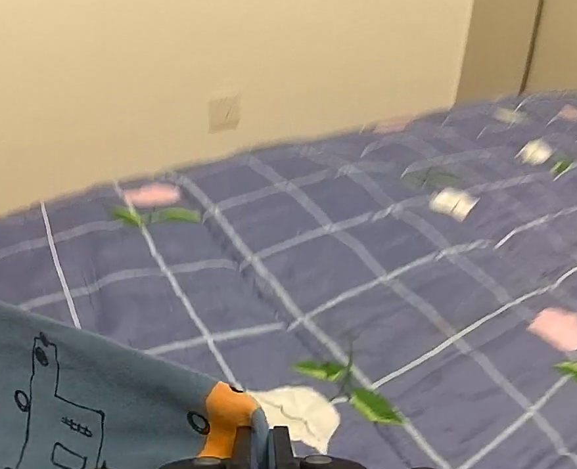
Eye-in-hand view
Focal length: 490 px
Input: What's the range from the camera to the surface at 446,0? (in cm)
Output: 144.8
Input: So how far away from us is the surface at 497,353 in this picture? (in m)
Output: 0.275
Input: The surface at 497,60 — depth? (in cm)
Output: 151.5
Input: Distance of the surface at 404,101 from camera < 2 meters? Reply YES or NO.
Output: YES.
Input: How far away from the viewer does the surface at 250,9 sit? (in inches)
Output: 44.6
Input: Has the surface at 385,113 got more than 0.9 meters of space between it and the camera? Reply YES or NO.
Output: YES.
